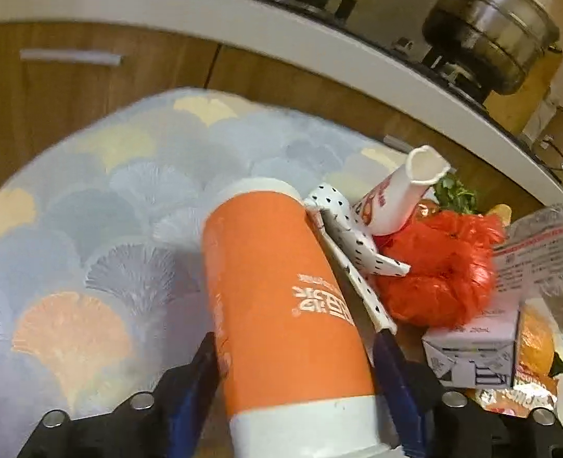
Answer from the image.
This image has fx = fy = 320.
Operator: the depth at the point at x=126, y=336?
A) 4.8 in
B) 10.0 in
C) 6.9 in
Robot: A
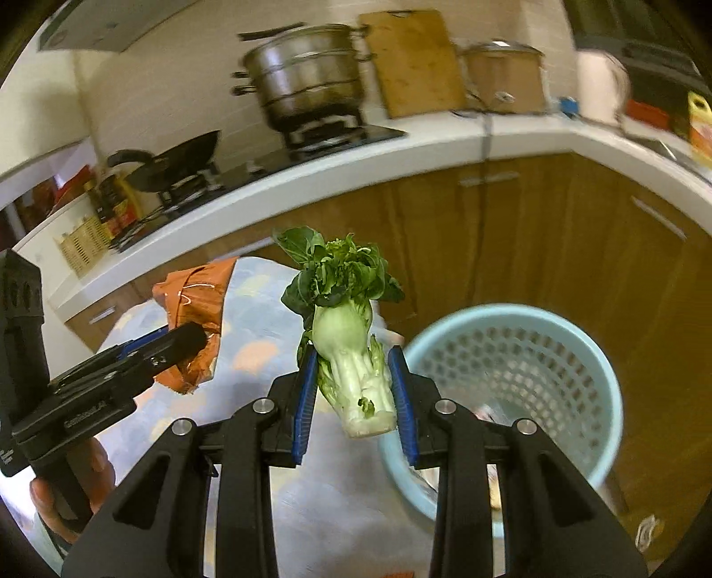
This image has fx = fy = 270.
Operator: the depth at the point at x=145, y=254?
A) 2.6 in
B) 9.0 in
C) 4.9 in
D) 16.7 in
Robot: D
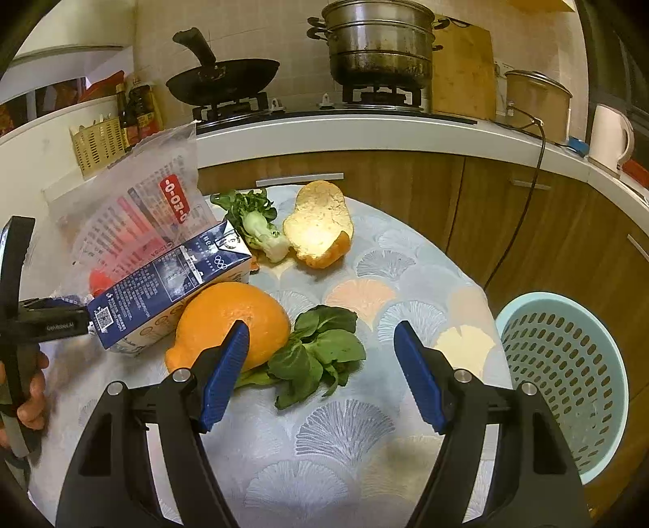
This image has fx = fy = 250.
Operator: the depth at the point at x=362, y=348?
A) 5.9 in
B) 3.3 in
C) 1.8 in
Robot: A
